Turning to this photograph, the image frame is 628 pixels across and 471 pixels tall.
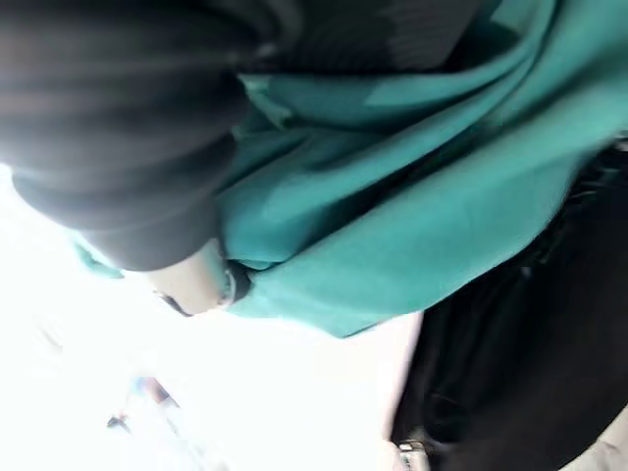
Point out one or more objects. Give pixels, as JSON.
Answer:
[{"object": "green cloth", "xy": [392, 225]}]

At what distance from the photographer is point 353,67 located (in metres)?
0.08

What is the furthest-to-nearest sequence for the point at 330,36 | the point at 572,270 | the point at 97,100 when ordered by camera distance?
the point at 572,270
the point at 330,36
the point at 97,100

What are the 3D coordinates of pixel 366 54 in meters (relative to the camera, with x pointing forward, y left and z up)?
(0.075, -0.015, 0.049)

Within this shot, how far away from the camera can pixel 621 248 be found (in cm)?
16.2

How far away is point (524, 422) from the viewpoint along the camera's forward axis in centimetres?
16.2

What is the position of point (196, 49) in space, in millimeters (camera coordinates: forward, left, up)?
(49, 18, 33)

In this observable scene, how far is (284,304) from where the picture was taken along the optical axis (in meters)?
0.12

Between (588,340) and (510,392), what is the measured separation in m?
0.05

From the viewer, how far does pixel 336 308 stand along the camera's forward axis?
0.11 metres

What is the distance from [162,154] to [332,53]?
4.8cm

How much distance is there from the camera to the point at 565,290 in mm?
152

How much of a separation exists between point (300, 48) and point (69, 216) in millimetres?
66

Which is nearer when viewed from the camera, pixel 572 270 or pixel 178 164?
pixel 178 164

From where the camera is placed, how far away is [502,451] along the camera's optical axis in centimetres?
19.3

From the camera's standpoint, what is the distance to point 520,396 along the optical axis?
0.16m

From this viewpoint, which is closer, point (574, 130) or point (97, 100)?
point (97, 100)

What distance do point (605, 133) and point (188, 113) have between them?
12.1 cm
